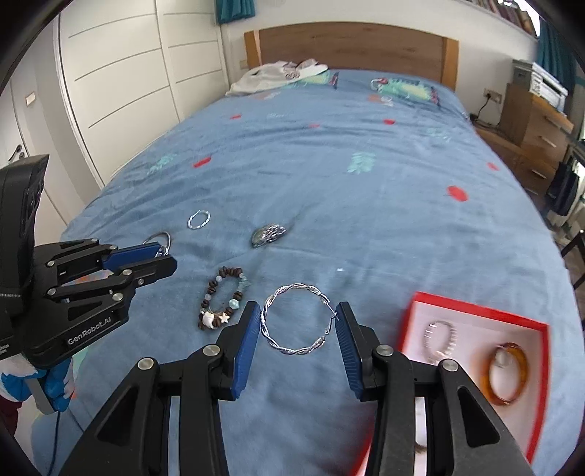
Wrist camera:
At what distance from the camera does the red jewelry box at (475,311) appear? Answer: Depth: 17.2 cm.
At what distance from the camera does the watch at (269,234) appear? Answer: Depth: 29.5 cm.
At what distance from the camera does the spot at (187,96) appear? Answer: Depth: 118.0 cm.
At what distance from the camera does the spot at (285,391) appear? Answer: Depth: 17.3 cm.
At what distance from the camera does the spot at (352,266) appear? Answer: Depth: 25.3 cm.
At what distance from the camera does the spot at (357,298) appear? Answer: Depth: 22.5 cm.
